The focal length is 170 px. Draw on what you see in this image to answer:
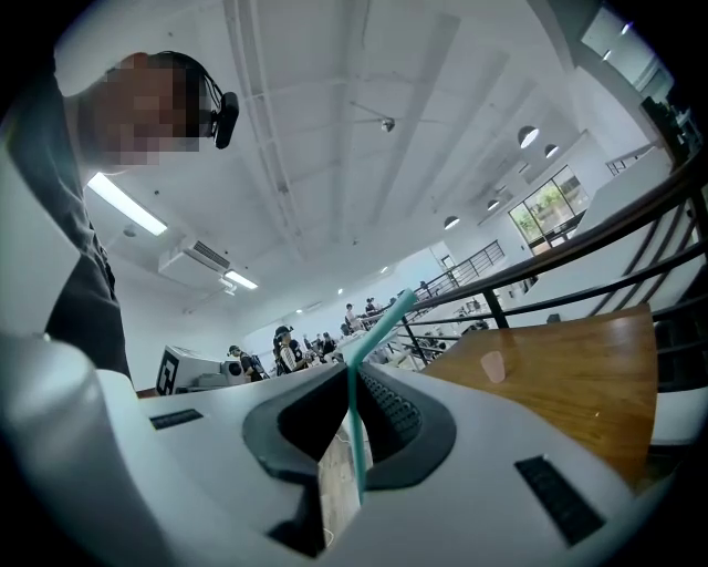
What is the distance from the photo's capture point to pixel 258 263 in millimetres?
3846

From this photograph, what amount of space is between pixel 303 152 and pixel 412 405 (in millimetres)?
2987

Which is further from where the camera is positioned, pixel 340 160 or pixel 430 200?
pixel 430 200

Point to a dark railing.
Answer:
[597, 239]

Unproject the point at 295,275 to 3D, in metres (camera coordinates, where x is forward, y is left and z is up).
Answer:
(4.920, 1.745, 0.181)

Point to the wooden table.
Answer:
(586,388)

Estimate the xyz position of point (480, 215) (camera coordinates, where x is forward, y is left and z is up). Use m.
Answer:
(5.419, -5.078, 2.618)

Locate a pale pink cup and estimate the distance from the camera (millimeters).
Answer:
(493, 367), 459 millimeters

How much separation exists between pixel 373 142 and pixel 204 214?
3.14 m

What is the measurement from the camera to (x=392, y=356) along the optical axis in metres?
3.41

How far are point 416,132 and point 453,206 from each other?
389.4 centimetres

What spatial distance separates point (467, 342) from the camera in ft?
2.81

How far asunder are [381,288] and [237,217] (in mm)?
4383

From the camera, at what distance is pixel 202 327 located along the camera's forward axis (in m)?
3.31

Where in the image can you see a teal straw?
[357,437]

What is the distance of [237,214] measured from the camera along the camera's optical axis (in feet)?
7.73

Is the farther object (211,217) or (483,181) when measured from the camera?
(483,181)

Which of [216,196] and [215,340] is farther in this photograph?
[215,340]

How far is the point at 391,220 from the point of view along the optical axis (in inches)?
209.56

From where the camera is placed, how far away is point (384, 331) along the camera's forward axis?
0.09m

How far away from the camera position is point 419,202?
4.92m
